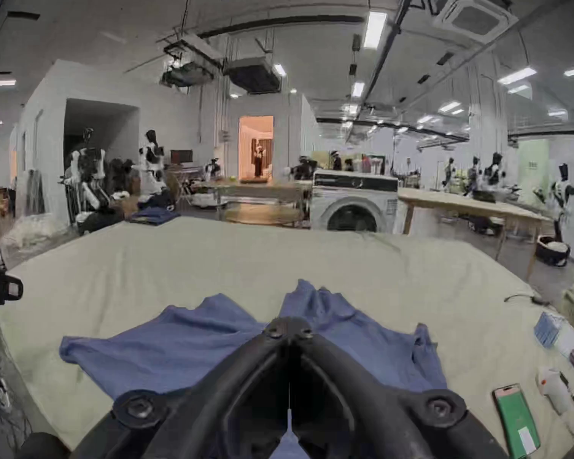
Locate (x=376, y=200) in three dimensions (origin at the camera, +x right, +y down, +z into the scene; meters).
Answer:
(0.595, -0.192, 1.345)

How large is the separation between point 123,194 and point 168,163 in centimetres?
248.4

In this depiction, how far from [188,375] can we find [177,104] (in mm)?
6482

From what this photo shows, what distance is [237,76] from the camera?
14.815ft

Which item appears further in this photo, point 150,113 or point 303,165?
point 150,113

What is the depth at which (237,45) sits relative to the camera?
15.971 ft

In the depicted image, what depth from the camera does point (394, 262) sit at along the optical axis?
707 millimetres

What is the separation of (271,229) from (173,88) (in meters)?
5.985

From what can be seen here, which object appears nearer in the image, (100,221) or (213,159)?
(100,221)

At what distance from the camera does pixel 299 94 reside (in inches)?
218.92

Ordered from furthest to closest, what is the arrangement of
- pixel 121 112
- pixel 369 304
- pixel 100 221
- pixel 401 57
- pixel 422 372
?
pixel 401 57 → pixel 121 112 → pixel 100 221 → pixel 369 304 → pixel 422 372

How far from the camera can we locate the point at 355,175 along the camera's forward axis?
1.356m

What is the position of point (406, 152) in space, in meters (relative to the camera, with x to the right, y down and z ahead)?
(4.345, -2.789, 6.765)

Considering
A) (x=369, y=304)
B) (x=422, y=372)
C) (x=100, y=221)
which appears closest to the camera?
(x=422, y=372)

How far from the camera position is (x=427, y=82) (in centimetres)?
598.5

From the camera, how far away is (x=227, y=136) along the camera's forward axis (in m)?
6.152

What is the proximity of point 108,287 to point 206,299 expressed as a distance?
1.039 ft

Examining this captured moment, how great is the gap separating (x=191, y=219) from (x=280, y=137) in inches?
218.24

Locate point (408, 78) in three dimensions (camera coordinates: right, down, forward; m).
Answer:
(4.652, -5.743, 6.081)

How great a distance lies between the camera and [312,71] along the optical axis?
657.6 centimetres

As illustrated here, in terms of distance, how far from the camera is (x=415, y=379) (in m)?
0.253

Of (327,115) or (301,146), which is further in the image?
(327,115)

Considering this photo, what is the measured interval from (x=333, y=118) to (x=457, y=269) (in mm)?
7858
